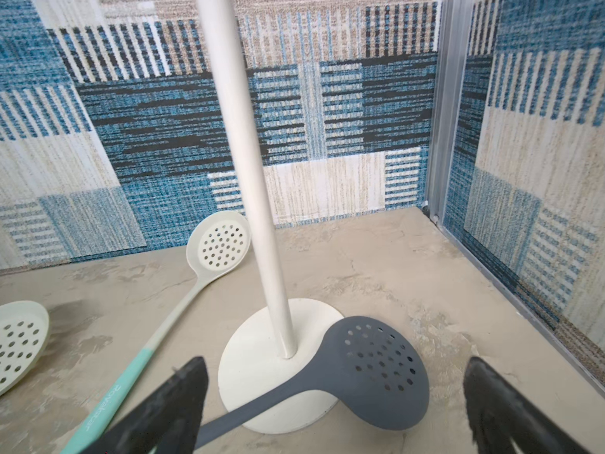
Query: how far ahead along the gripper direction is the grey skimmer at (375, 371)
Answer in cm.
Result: 8.1
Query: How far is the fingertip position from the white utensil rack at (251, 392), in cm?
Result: 19.7
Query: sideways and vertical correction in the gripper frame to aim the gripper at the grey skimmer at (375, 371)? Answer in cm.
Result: right by 3.1, down by 10.8
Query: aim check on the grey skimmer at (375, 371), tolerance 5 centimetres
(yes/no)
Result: no
